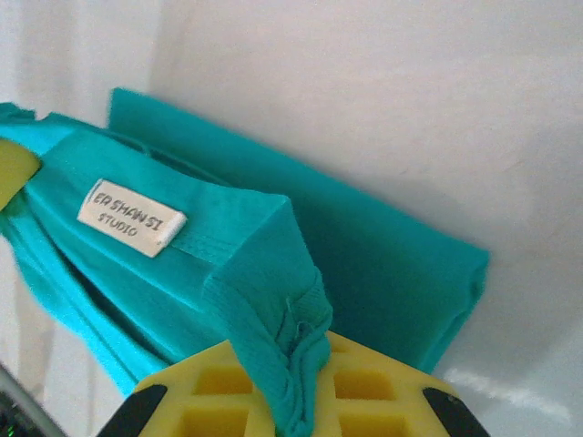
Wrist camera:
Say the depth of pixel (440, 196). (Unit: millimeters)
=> 124 mm.
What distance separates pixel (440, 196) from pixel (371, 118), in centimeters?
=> 3.9 cm.
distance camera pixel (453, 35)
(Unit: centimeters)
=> 11.6 cm.
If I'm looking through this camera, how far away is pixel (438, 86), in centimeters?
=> 12.0 cm.
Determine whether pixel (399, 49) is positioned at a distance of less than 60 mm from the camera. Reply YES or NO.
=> NO.
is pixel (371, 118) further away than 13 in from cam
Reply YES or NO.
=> NO.
